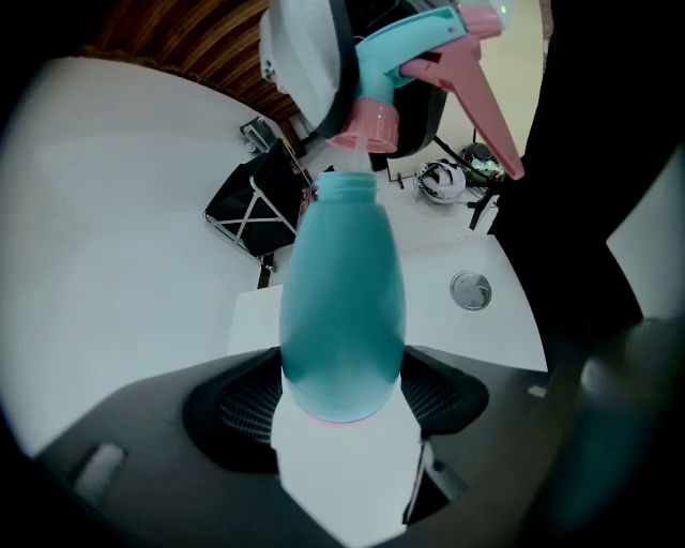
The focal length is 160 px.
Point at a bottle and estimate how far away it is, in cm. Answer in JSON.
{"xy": [344, 290], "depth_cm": 5.9}
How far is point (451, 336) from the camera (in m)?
0.193
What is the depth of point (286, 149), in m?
1.256
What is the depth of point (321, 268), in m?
0.061
